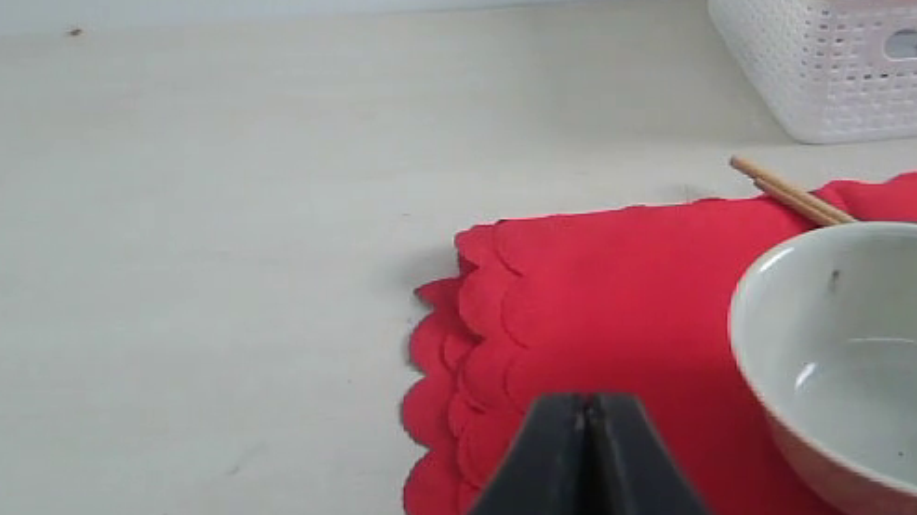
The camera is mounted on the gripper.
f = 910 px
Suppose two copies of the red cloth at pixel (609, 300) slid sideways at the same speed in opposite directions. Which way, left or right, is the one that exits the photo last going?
left
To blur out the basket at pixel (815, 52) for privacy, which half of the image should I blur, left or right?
right
